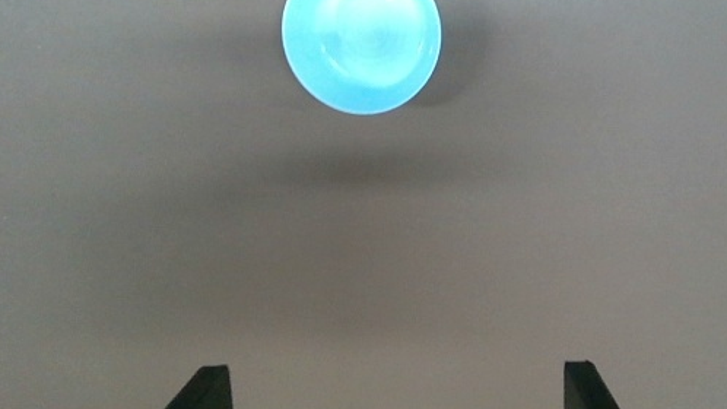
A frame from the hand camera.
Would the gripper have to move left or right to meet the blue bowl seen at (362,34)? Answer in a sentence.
The blue bowl seen at (362,34) is positioned to the gripper's left.
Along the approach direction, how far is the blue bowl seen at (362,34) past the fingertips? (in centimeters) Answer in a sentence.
The forward offset of the blue bowl seen at (362,34) from the gripper's fingertips along the approach axis is 31.9cm.
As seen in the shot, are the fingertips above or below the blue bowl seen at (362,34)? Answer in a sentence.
The fingertips appear below the blue bowl seen at (362,34) in the shot.
